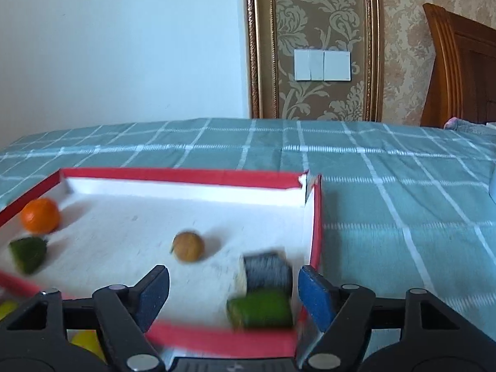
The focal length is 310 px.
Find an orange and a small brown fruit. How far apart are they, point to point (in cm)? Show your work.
Orange: at (41, 215), depth ≈ 27.1 cm
Small brown fruit: at (187, 247), depth ≈ 23.5 cm
Gap in the image plane ≈ 16.3 cm
Depth gap = 27.1 - 23.5 = 3.6 cm
Total distance = √(gap in the image plane² + depth gap²) = √(16.3² + 3.6²) = 16.7 cm
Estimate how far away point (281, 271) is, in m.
0.185
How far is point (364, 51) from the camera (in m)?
0.782
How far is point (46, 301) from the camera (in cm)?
7.6
